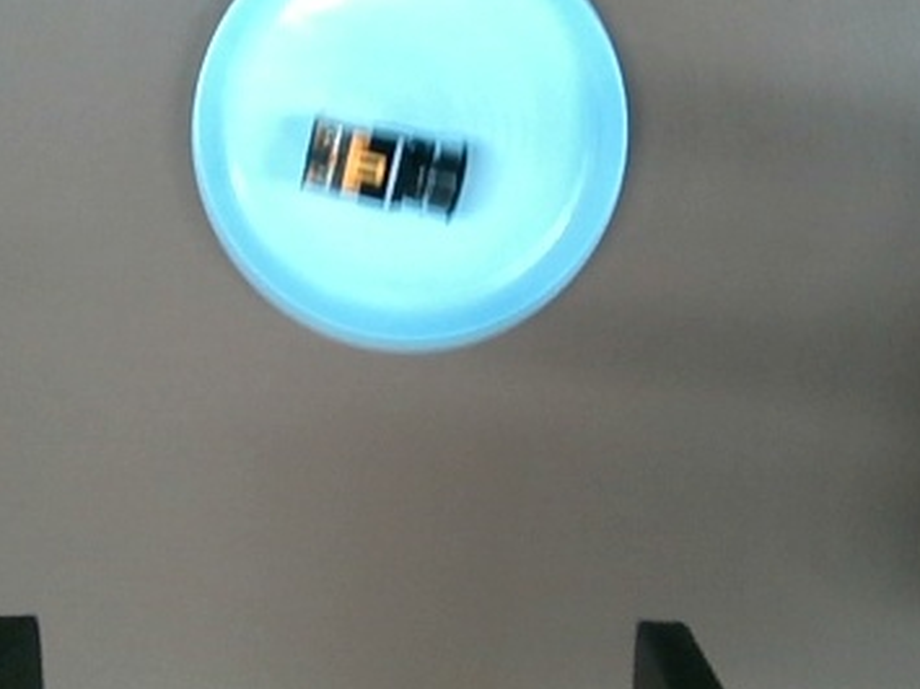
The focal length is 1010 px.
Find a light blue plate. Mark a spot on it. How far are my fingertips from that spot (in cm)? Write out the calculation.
Where the fingertips would meet: at (339, 675), depth ≈ 16.4 cm
Light blue plate: at (408, 19), depth ≈ 42.7 cm
Ahead = object depth − fingertip depth = 42.7 − 16.4 = 26.3 cm
Right of the fingertips ≈ 1.3 cm
Down from the fingertips ≈ -18.0 cm
Total distance = √(ahead² + right² + down²) = √(26.3² + 1.3² + (-18.0)²) = 31.9 cm
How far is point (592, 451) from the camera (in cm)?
48.6
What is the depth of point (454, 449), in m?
0.488
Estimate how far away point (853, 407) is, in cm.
47.7
